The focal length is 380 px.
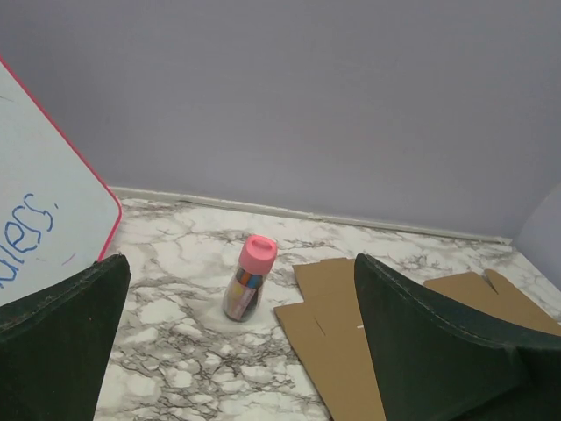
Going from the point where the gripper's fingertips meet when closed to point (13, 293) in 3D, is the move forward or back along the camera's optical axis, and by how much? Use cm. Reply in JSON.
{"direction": "forward", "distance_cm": 20.4}

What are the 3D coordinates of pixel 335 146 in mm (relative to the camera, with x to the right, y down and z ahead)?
(103, -120, 731)

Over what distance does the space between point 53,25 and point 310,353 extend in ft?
1.88

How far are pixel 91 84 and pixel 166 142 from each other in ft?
0.48

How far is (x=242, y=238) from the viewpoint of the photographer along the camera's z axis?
663 mm

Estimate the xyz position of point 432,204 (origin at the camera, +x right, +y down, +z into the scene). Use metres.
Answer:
(0.342, -0.013, 0.877)

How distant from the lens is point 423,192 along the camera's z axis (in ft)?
2.78

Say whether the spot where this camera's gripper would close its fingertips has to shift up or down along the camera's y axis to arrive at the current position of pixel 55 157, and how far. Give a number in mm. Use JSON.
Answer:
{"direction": "up", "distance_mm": 90}

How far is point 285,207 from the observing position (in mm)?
792

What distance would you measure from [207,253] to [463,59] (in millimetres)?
548

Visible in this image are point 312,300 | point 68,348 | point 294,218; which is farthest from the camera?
point 294,218

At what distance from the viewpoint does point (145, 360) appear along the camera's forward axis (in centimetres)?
42.6

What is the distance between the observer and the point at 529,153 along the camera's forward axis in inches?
33.04

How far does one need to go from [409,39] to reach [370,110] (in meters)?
0.13

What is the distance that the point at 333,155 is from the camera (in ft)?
2.43

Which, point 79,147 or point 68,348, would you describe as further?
point 79,147

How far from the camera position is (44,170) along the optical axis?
0.45 m

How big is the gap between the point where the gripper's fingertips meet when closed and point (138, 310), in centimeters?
38.4

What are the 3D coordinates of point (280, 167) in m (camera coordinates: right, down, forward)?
(-0.002, -0.083, 0.732)

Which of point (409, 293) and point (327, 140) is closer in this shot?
point (409, 293)

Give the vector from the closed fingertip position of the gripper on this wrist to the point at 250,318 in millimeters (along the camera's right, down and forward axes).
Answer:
(-27, 130, 376)

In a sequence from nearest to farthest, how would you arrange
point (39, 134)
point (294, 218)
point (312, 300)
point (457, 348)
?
point (457, 348)
point (39, 134)
point (312, 300)
point (294, 218)

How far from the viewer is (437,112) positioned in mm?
730

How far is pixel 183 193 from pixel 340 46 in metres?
0.38

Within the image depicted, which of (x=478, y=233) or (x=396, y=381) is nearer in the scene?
(x=396, y=381)

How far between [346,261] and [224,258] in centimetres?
22.3

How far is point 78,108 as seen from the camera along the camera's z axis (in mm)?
588
